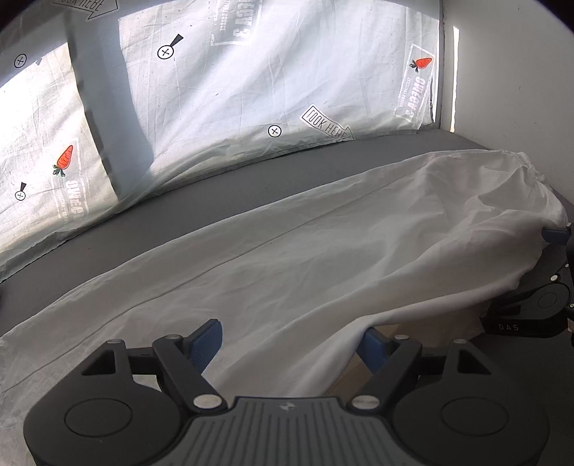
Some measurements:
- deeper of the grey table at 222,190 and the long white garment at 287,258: The grey table.
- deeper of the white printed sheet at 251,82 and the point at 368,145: The point at 368,145.
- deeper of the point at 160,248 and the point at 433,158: The point at 433,158.
